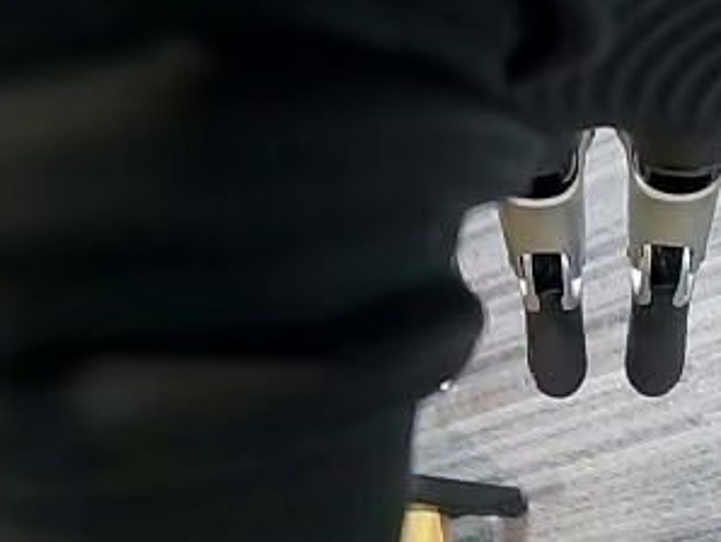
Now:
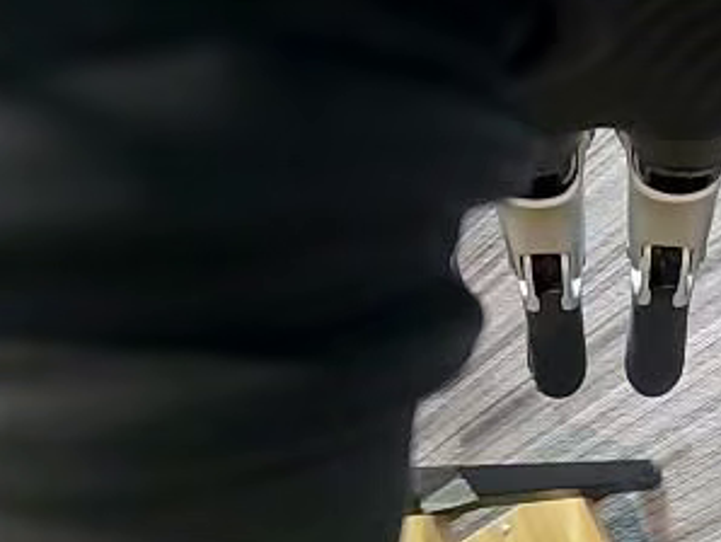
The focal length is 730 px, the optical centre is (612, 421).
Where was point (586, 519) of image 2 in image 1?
[437, 535]
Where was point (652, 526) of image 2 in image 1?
out of view
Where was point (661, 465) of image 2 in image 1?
[530, 497]
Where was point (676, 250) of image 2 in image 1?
on the gripper
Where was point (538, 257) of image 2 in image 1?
on the gripper
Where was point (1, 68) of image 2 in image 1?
on the gripper
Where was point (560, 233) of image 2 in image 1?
on the gripper
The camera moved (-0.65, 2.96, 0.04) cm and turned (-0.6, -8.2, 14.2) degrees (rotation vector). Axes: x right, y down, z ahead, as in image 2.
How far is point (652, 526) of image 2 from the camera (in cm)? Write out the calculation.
In image 1: out of view, so can't triangulate
Depth: about 67.8 cm
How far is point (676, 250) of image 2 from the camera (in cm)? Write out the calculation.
In image 1: it moves with the camera, so can't triangulate
Depth: about 14.8 cm
